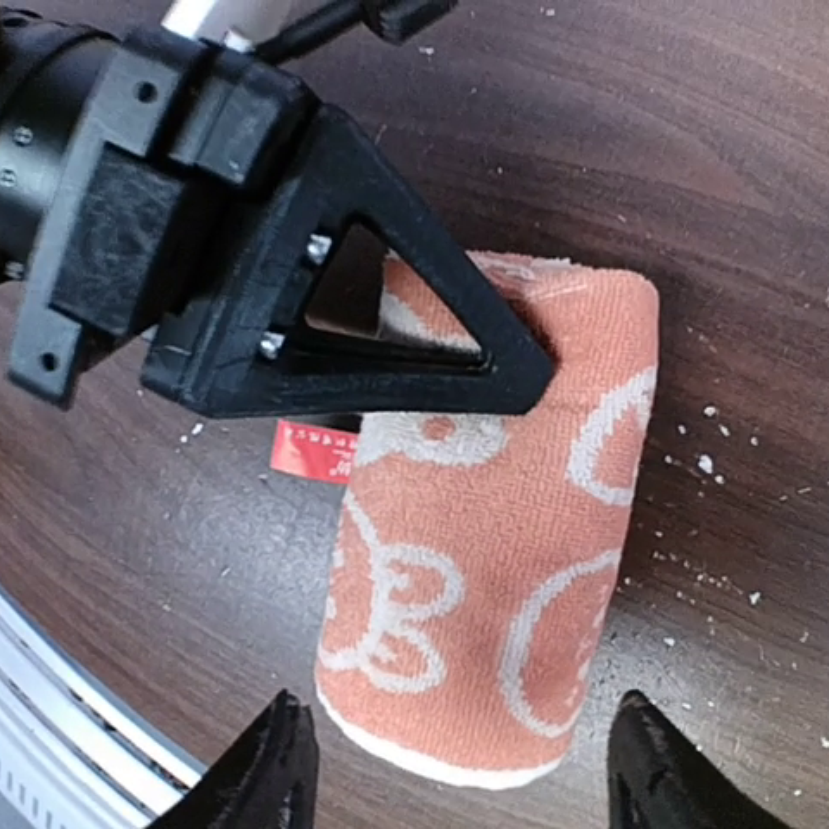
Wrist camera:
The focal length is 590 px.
Q1. need to line up on the cloth @ x=477, y=556, how much each way
In centimeters, please.
A1. right by 0.5 centimeters, up by 0.3 centimeters

Q2. How far past the fingertips, in the pointing direction, is the cloth @ x=477, y=556?
(A) 8.1 centimeters
(B) 4.5 centimeters
A2. (B) 4.5 centimeters

